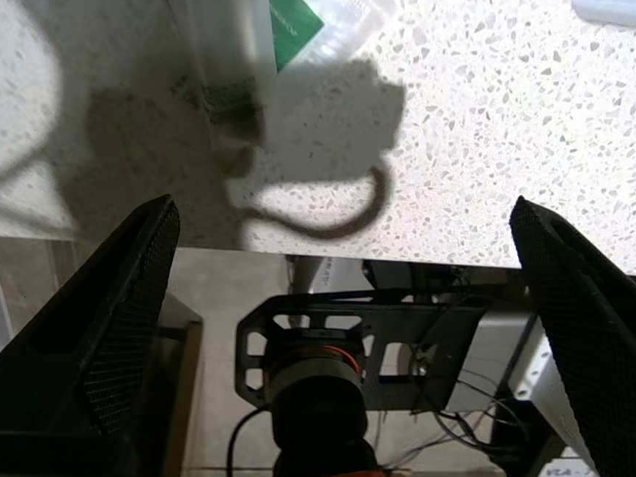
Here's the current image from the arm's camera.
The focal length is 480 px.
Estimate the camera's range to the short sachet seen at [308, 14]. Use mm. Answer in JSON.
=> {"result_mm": 184}
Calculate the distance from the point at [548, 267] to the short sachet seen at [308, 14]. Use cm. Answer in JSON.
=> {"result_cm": 13.3}
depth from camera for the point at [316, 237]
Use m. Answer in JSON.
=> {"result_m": 0.248}
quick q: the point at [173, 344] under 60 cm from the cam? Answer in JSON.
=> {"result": false}
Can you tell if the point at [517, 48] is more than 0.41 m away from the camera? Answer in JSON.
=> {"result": false}
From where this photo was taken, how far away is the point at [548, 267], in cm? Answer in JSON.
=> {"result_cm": 10.6}
